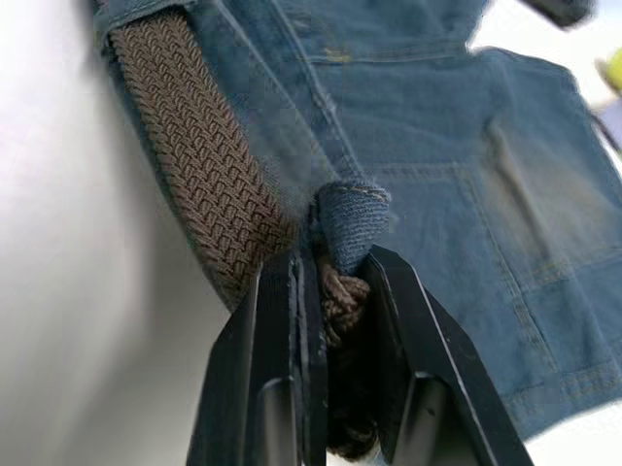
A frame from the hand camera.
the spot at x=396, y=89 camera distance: 240 mm
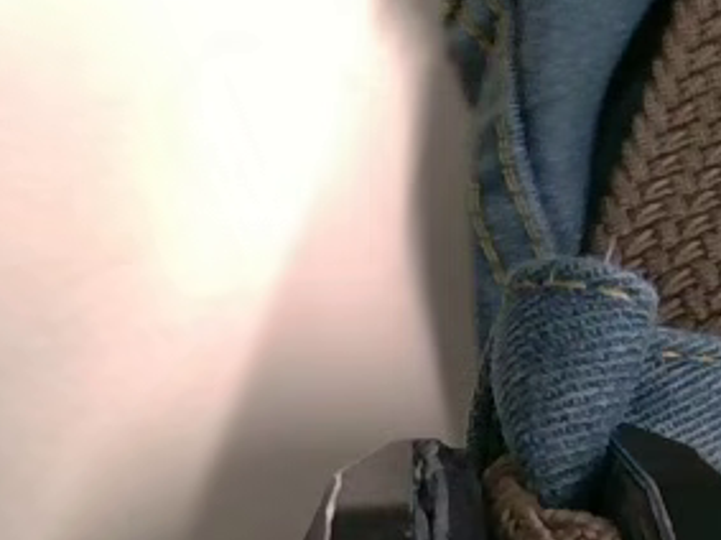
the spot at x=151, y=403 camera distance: 120 mm
